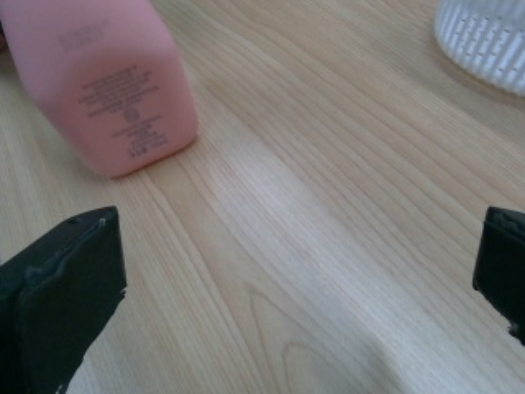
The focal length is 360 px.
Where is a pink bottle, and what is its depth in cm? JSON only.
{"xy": [104, 81], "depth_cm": 15.7}
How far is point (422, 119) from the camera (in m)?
0.213
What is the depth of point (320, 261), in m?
0.170
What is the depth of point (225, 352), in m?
0.152
